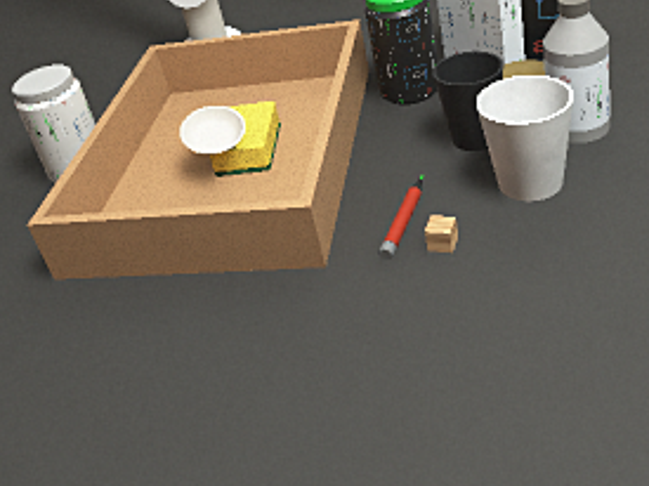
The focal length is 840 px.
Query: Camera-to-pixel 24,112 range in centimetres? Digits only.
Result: 97.8
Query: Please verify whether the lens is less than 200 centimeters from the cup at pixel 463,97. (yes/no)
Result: yes
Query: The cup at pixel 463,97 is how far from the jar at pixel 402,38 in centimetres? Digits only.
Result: 14.0
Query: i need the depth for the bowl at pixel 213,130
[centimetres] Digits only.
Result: 97.5
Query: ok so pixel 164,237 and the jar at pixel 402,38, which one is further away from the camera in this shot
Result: jar at pixel 402,38
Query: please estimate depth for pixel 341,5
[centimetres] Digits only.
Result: 131.3
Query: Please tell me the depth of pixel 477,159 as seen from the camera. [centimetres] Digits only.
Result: 91.5
